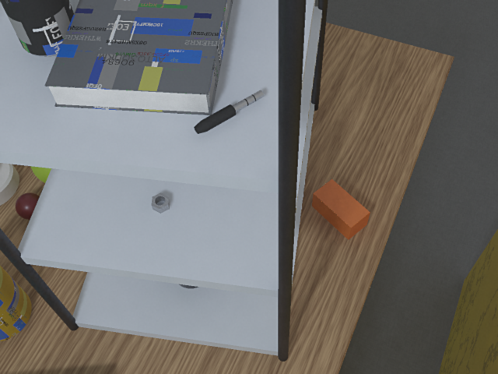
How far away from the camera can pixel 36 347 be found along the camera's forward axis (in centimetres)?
80.6

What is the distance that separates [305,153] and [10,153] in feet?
1.873

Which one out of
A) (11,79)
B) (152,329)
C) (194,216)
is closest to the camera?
(11,79)

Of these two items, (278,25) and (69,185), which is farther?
(69,185)

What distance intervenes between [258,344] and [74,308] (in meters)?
0.277

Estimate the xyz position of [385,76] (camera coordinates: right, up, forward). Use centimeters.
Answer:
(25.3, 20.4, 106.1)

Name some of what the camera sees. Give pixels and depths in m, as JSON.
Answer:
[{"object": "nut", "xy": [159, 199], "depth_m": 0.663}, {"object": "block", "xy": [340, 209], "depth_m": 0.864}]

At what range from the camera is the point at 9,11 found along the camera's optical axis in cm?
47.0

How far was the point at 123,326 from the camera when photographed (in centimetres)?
80.0

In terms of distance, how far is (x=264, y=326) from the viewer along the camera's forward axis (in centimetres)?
79.1

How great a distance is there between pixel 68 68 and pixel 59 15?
53mm

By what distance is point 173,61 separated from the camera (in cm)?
46.6

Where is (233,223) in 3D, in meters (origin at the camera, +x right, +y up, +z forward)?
(-0.017, -0.041, 0.646)

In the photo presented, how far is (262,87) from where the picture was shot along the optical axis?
0.480 meters

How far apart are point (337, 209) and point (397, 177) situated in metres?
0.141

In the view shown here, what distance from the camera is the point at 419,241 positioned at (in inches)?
70.52

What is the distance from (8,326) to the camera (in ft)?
2.575

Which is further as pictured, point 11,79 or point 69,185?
point 69,185
